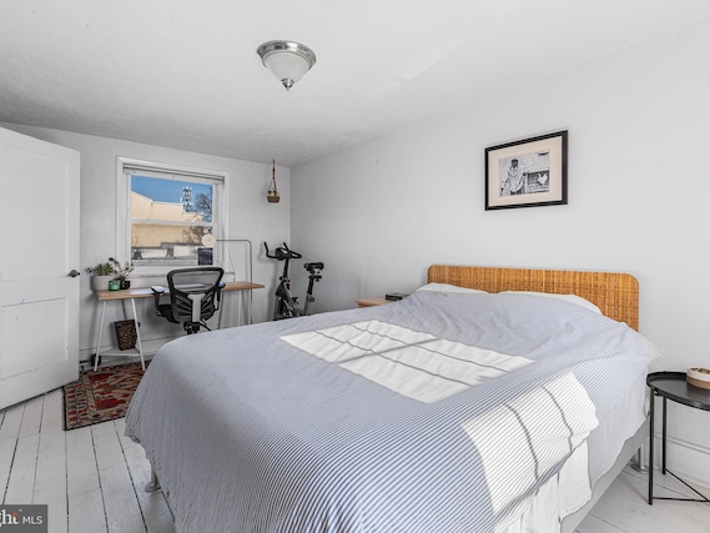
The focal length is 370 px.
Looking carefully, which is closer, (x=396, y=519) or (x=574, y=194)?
(x=396, y=519)

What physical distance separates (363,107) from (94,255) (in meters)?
3.08

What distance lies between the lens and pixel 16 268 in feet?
9.24

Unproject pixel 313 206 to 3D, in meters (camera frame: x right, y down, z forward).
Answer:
(-0.52, -0.76, 4.71)

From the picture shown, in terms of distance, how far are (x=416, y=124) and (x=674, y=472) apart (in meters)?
2.97

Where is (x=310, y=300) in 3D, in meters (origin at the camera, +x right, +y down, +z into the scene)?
(-0.53, 0.40, 4.41)

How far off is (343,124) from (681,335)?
2845 millimetres

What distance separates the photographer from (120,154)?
392cm

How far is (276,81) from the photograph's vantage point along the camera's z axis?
255 cm

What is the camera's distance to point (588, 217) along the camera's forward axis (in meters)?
2.25

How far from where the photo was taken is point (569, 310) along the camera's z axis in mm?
1972

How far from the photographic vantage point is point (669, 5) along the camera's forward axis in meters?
1.73

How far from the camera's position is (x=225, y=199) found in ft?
15.2

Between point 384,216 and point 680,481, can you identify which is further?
point 384,216

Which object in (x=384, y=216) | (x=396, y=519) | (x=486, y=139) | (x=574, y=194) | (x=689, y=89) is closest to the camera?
(x=396, y=519)

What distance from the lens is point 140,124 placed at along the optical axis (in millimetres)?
3394

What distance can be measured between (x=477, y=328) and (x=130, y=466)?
202 cm

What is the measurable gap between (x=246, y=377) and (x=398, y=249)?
2.42m

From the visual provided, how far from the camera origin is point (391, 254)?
3.62 m

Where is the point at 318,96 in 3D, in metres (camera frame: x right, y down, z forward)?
(-0.27, -1.26, 2.78)

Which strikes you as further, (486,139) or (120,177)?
(120,177)

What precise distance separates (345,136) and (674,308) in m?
2.96

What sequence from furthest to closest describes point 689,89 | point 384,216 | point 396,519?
point 384,216, point 689,89, point 396,519
